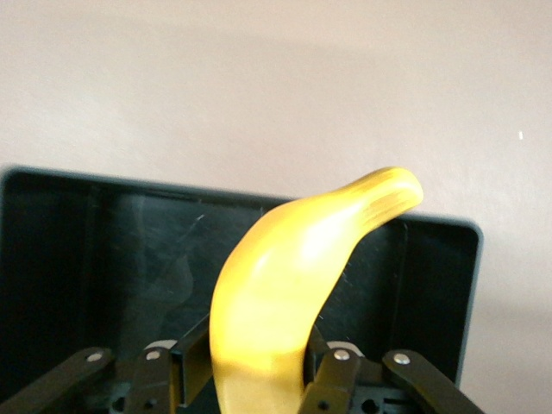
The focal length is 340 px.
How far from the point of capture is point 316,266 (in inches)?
4.41

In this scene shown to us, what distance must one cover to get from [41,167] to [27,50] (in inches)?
4.19

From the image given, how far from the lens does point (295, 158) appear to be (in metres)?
0.311

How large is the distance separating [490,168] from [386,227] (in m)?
0.112

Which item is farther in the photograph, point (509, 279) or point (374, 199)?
point (509, 279)

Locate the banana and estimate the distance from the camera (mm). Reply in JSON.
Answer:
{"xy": [294, 285], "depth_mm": 111}

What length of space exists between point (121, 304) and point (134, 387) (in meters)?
0.257

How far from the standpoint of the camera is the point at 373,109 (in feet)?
1.012

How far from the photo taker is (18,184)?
227mm

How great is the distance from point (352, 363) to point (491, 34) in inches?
13.28

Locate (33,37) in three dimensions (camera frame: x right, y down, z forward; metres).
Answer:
(-0.224, -0.158, 0.302)

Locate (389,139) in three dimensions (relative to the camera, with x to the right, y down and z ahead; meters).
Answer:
(0.103, -0.066, 0.310)

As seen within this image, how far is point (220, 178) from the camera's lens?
31.1 centimetres

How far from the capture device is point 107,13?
30.2 centimetres

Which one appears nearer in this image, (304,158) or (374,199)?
(374,199)

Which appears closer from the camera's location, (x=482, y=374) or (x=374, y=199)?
(x=374, y=199)

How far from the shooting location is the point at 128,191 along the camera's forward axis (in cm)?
31.1

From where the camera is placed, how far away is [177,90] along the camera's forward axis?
30.6 cm
